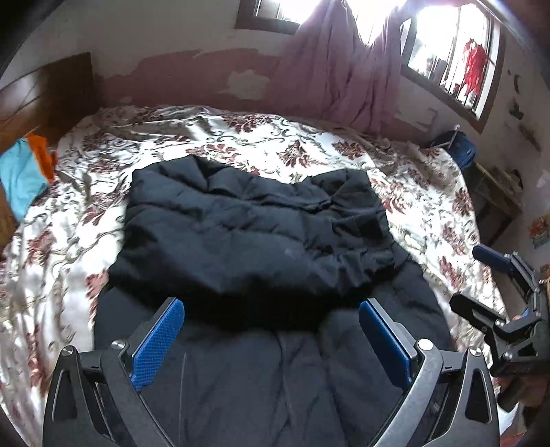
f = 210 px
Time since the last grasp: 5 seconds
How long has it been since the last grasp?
It has been 5 seconds since the last grasp.
The floral bedspread at pixel x=344, y=151 — depth? Reply in plain English.
The z-distance from the camera to the floral bedspread at pixel x=344, y=151 is 759 mm.
Is it the case that the spot at pixel x=326, y=74 is closer to the camera than the spot at pixel x=136, y=348? Yes or no?
no
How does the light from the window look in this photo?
The window is very bright and washed out, while the rest of the room is lit more softly.
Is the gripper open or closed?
The gripper is open, with its two fingers spread well apart.
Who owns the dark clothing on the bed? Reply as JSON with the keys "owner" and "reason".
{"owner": null, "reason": "The photo can't show who owns the clothing, so I can't tell."}
Estimate the distance between the camera and the spot at pixel x=299, y=194. Reply in plain English.
The estimated depth of the spot at pixel x=299, y=194 from the camera is 425 mm.
Quick one: how much further out is the spot at pixel x=369, y=135 than the spot at pixel x=162, y=314? Reply in plain English.
The front-to-back separation from the spot at pixel x=162, y=314 back to the spot at pixel x=369, y=135 is 842 mm.
